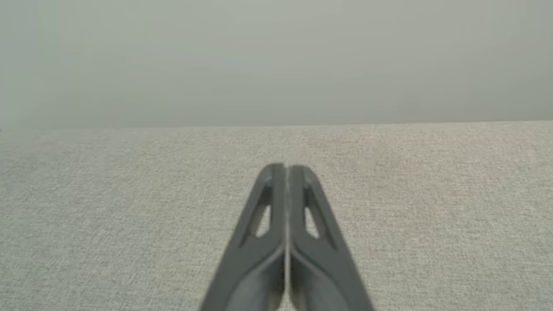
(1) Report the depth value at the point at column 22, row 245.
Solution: 0.337 meters or so.
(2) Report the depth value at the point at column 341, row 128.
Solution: 0.471 meters or so.
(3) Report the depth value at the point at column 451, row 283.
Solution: 0.272 meters or so.
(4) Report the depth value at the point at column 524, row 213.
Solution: 0.321 meters or so.
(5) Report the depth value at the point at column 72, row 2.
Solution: 0.704 meters or so.
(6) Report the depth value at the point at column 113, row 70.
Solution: 0.756 meters or so.
